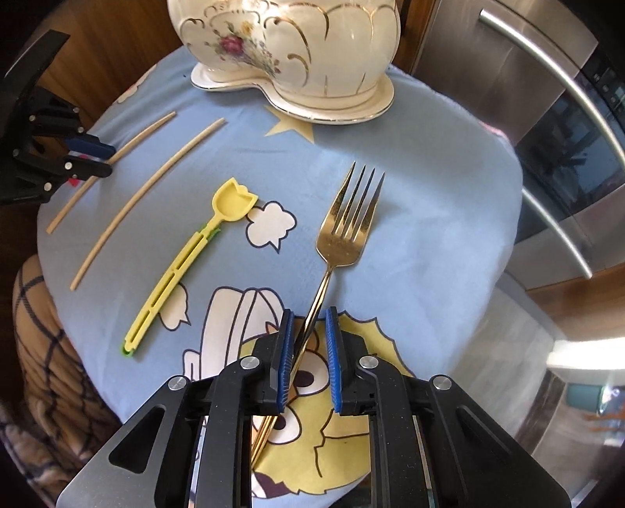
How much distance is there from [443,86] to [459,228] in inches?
11.58

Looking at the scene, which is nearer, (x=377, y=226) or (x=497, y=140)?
(x=377, y=226)

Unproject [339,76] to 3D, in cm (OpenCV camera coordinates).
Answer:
(1.5, -10.2, 10.7)

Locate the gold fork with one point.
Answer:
[344,231]

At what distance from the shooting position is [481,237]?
0.138 m

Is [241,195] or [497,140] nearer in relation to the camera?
[241,195]

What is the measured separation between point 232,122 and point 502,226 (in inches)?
8.88

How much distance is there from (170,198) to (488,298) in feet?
0.760

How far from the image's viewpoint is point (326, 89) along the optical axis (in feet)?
0.389

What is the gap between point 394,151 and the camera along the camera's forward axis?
15.3cm

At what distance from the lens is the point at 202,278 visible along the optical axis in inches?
5.22

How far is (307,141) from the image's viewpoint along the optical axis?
156 mm

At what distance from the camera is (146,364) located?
4.63 inches

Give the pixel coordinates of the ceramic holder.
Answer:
[293, 47]

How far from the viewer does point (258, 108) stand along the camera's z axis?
0.163m

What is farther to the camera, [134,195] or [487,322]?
[487,322]

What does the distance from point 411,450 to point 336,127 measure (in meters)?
0.185

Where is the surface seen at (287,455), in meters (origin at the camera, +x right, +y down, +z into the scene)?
(-0.015, 0.116, 0.107)

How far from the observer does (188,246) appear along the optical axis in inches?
5.15
